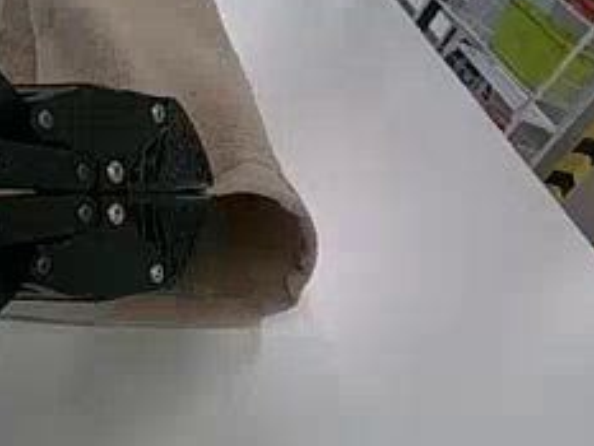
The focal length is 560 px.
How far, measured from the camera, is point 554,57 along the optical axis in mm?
1598

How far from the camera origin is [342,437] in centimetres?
26.0

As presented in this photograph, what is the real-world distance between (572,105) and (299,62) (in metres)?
1.505

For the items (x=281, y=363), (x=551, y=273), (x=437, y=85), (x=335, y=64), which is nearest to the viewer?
(x=281, y=363)

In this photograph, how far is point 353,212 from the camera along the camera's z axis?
39.3 centimetres

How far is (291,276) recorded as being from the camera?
29.6 centimetres

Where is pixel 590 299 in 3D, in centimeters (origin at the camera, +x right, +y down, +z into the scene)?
(26.8, 7.2, 47.3)

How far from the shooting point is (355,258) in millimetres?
359

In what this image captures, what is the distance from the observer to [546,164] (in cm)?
228.0

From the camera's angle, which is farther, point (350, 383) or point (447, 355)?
point (447, 355)

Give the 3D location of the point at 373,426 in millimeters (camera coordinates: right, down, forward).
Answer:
(38, 99, 271)

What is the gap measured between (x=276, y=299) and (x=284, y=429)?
6.6cm

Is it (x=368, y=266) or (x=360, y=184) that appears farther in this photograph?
(x=360, y=184)

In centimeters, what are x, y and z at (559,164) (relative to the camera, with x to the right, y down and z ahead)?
(114.1, -25.2, 224.8)

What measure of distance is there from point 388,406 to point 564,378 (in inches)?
6.48

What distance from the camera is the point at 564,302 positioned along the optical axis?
448mm

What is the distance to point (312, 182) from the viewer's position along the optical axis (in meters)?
0.399

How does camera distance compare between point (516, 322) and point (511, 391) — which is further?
point (516, 322)

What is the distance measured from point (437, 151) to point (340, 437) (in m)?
0.351

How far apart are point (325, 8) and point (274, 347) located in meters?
0.531

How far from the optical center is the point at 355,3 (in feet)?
2.573

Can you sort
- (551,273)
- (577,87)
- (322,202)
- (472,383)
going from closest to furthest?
(472,383)
(322,202)
(551,273)
(577,87)

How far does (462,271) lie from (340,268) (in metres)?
0.117
